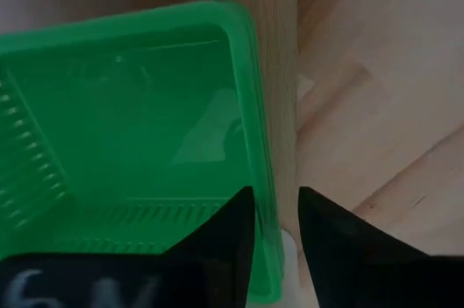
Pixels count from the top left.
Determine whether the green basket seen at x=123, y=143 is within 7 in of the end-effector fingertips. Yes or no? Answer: yes
